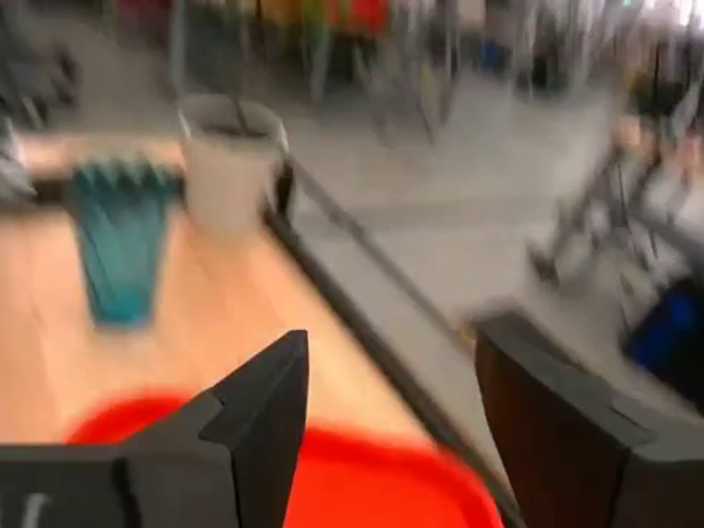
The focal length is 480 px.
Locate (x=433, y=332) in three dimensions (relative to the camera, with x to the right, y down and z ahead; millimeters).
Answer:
(327, 275, 1915)

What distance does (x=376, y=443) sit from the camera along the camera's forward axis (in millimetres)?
412

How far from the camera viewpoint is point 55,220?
0.563 metres

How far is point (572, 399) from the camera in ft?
0.231

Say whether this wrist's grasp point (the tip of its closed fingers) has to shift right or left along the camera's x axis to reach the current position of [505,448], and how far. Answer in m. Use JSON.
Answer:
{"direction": "right", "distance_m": 0.020}

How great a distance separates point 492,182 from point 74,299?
330.4 cm

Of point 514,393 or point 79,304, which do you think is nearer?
point 514,393

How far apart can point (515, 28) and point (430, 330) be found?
3.709 metres

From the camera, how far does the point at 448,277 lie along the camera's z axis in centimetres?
225.5

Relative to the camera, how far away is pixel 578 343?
2.115 meters

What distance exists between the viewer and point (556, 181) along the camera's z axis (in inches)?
149.04

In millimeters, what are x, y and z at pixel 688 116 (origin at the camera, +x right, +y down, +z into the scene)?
(1652, -724, 2327)

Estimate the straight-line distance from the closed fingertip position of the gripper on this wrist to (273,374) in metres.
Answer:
0.037

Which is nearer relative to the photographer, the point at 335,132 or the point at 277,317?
the point at 277,317

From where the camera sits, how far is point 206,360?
45.8cm

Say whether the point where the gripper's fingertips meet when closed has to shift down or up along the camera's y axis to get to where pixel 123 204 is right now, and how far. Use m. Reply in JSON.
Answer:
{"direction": "up", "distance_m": 0.073}

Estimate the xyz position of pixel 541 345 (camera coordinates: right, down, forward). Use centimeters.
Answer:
(81.0, 34.8, 202.6)

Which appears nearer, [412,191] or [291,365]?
[291,365]

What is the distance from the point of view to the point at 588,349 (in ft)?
6.907

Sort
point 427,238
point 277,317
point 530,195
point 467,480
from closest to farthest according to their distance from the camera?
point 467,480 < point 277,317 < point 427,238 < point 530,195

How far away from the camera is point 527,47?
449.1 centimetres

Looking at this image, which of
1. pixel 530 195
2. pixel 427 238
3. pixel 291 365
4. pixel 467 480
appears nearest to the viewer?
pixel 291 365

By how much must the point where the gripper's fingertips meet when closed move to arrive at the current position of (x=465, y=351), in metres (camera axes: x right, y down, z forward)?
(0.438, 0.326, 1.763)

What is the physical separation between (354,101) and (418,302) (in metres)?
2.644

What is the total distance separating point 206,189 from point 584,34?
490.5 cm

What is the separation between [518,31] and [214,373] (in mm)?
4875

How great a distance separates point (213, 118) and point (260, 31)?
10.529 feet
